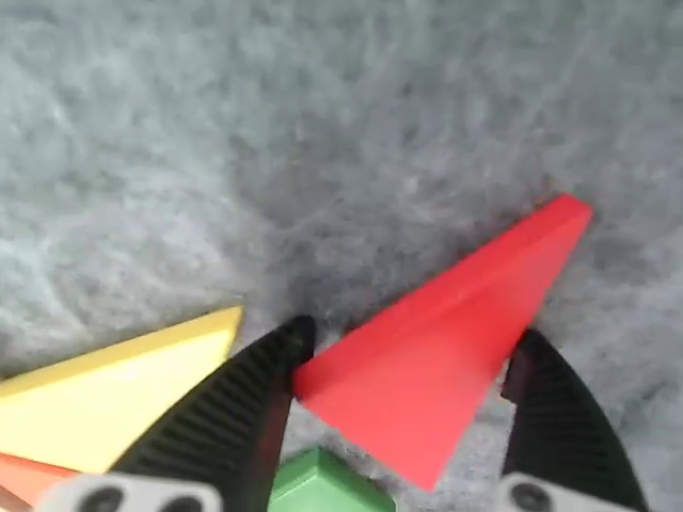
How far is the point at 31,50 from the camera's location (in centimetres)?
8.7

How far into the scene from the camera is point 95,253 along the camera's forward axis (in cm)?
11.0

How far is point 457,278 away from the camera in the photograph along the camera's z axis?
102 millimetres

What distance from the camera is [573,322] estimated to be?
0.116 meters

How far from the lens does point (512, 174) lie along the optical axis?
9.6cm

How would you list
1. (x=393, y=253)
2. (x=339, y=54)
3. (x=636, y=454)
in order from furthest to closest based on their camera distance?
1. (x=636, y=454)
2. (x=393, y=253)
3. (x=339, y=54)

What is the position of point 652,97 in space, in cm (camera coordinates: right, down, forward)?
(5.6, -2.7, 8.6)

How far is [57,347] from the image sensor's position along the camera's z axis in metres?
0.127

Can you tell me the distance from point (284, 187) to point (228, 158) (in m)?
0.012

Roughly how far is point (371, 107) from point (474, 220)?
32mm

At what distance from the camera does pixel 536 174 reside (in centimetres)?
9.6

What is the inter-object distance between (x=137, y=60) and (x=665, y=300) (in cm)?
12.2

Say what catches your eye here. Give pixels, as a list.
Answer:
- red triangle (438,363)

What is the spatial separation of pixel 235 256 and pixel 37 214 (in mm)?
43

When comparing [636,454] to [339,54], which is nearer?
[339,54]

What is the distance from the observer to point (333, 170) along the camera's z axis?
9.7 centimetres

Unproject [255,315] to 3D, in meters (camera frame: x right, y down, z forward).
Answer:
(-0.020, 0.016, 0.119)

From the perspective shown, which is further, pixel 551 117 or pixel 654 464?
pixel 654 464
